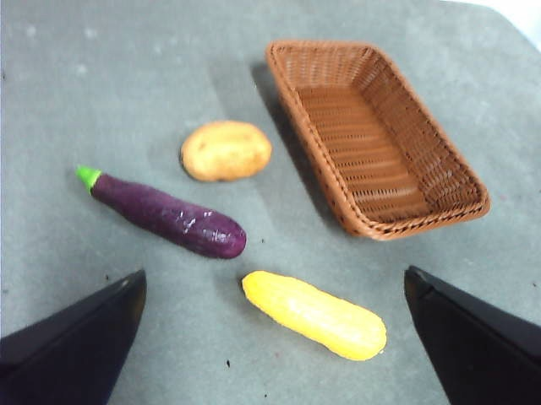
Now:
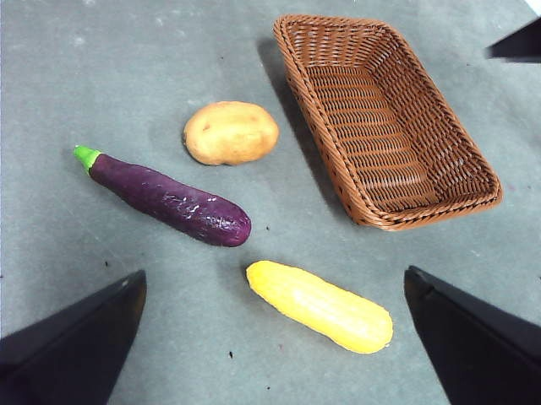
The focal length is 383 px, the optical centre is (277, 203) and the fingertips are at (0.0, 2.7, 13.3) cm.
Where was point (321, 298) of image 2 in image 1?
[315, 307]
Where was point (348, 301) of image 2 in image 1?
[342, 309]
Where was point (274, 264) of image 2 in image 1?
[268, 274]
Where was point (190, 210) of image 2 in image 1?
[187, 224]
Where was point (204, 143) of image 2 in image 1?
[200, 161]
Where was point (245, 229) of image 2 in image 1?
[240, 241]
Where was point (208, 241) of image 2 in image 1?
[205, 254]
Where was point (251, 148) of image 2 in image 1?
[245, 165]
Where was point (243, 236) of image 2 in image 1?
[238, 248]
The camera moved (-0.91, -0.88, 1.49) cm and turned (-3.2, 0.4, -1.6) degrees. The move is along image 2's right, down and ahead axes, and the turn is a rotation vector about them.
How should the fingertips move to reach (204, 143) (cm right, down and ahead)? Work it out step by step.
Same point in image 1: (200, 161)
Lens distortion: small
Without the rotation = (200, 161) rotated by (3.2, -0.4, 1.6) degrees = (198, 137)
Shift in x = 198 − 204 = -6 px, too small to triangulate
Depth by eye ≈ 36.7 cm
Right of the camera = (x − centre x) × depth / focal length = (204 − 277) × 36.7 / 383 = -7.0 cm
Down from the camera = (y − centre y) × depth / focal length = (143 − 203) × 36.7 / 383 = -5.7 cm
Offset = (right, down, depth) − fingertips = (-7.0, -5.7, 36.7) − (0.0, 2.7, 13.3) = (-7.0, -8.4, 23.4) cm
Between the fingers? no
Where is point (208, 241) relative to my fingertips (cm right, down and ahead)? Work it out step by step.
Same point in image 1: (205, 254)
Lens distortion: small
Without the rotation = (205, 254) rotated by (3.2, -0.4, 1.6) degrees = (202, 230)
Shift in y = 230 − 241 = -11 px
Pixels from centre = 230 − 203 = 27 px
Depth = (focal length × move down − pixels from centre × move ahead) / shift = (383 × (-0.88) − 27 × 1.49) / (-11) = (-337.04 − 40.23) / (-11) = -377.27 / (-11) = 34.3 cm
Right of the camera = (x − centre x) × depth / focal length = (208 − 277) × 34.3 / 383 = -6.2 cm
Down from the camera = (y − centre y) × depth / focal length = (241 − 203) × 34.3 / 383 = 3.4 cm
Offset = (right, down, depth) − fingertips = (-6.2, 3.4, 34.3) − (0.0, 2.7, 13.3) = (-6.2, 0.7, 21.0) cm
Between the fingers? no
